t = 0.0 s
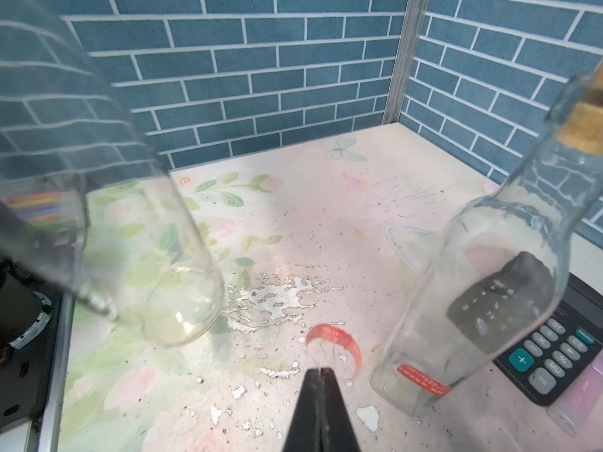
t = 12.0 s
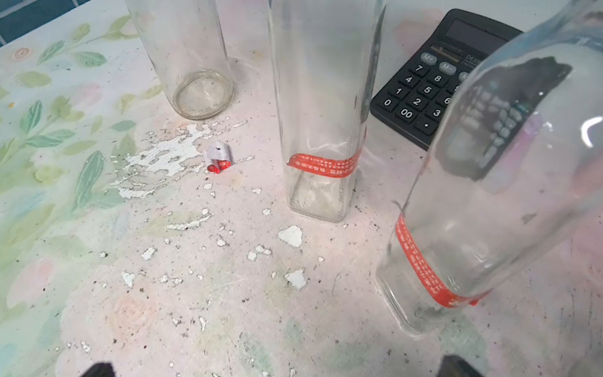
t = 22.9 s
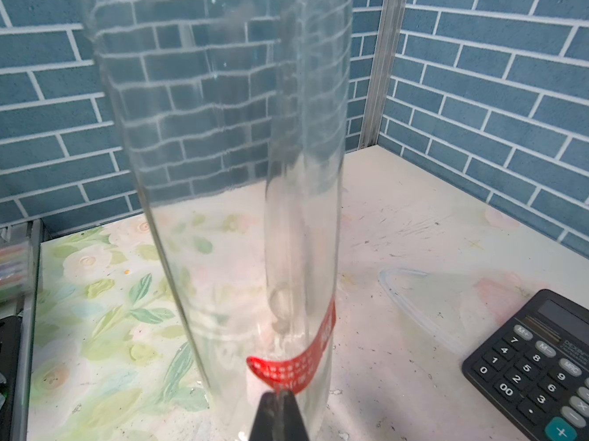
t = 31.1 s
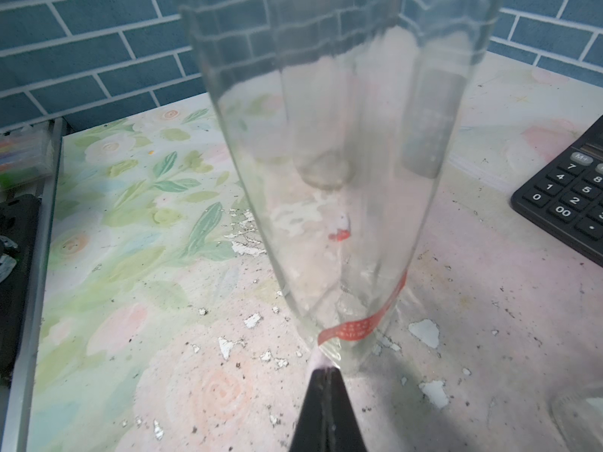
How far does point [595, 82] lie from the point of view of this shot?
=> 381 millimetres.
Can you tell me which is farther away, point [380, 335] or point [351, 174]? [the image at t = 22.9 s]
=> Point [351, 174].
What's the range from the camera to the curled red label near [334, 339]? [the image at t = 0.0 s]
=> 284 millimetres.
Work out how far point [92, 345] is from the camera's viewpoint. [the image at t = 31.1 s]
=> 199 millimetres.
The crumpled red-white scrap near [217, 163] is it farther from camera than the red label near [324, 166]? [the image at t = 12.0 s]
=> Yep.
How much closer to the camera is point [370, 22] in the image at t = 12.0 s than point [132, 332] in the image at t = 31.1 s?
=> 37 millimetres.
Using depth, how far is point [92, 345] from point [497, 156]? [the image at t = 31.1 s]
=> 425 millimetres.
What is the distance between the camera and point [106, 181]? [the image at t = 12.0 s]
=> 330 millimetres.
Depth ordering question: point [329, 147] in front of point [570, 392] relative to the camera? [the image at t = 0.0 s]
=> Nope.
